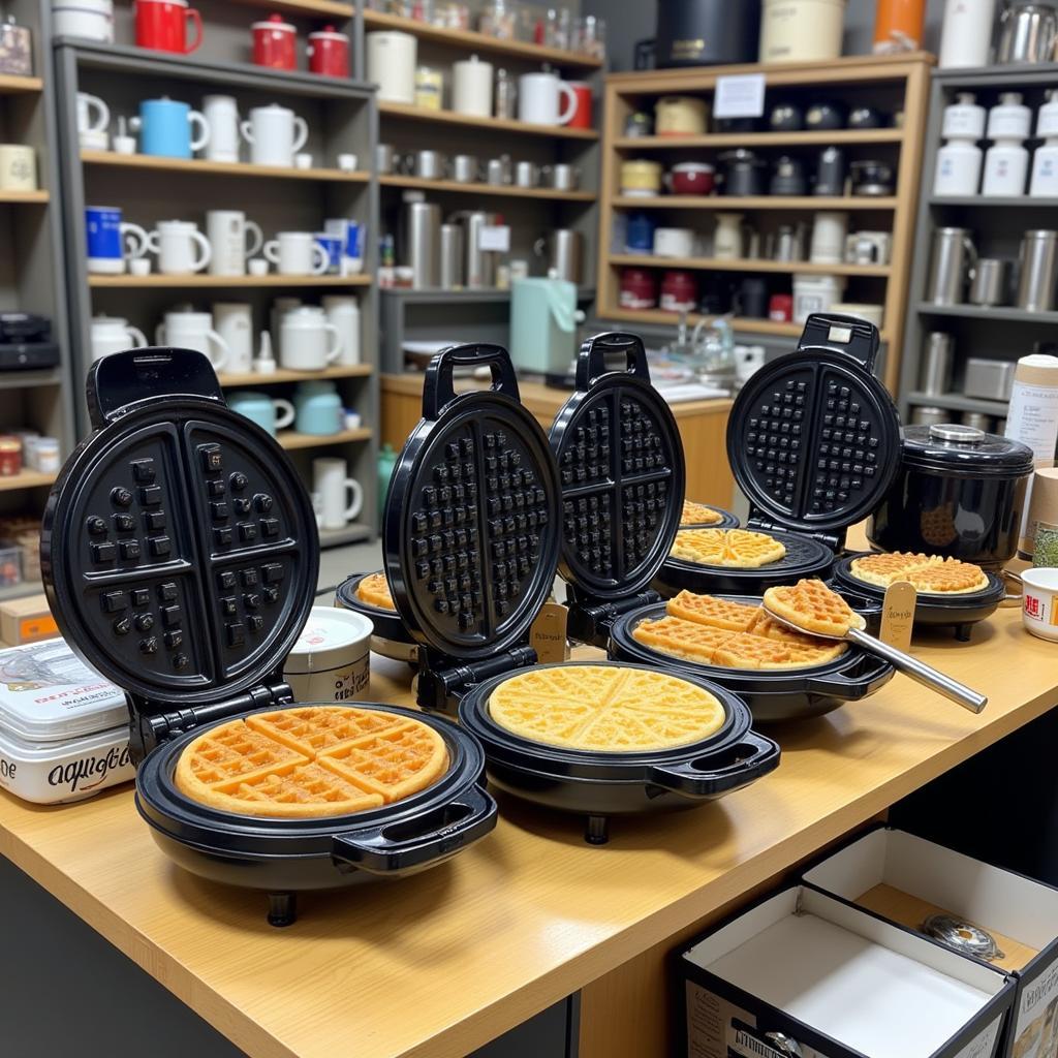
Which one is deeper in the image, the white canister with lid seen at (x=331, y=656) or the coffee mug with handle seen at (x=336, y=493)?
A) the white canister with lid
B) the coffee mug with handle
B

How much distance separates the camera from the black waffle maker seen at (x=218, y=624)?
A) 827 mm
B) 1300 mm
B

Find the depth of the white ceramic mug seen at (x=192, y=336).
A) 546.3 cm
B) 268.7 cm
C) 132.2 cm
B

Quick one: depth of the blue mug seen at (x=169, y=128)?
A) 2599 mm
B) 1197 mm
A

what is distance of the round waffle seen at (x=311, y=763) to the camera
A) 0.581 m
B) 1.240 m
B

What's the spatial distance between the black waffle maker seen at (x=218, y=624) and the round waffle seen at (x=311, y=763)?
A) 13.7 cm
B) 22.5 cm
A

